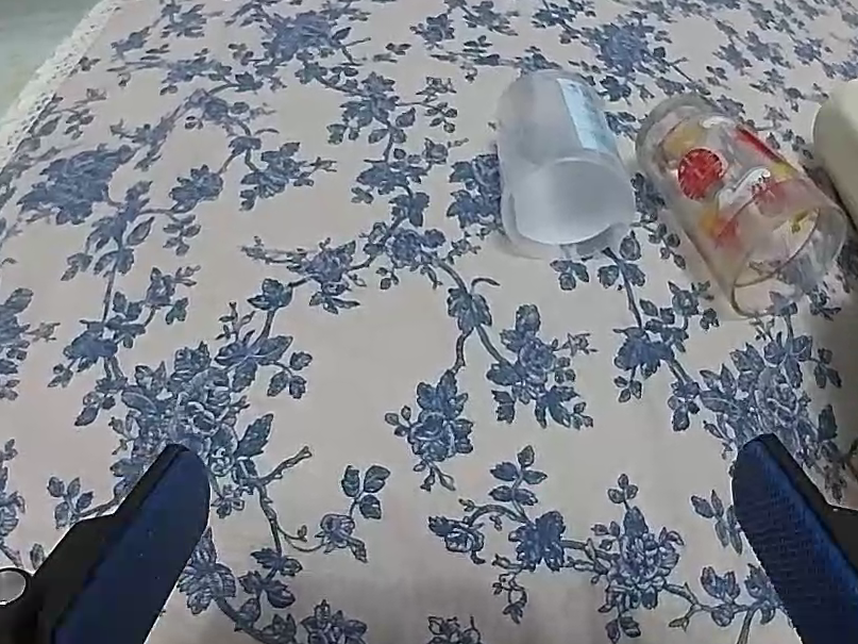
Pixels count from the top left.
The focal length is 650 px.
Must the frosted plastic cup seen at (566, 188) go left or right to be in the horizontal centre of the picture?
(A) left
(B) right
A
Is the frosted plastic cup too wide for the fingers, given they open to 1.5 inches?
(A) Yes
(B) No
A
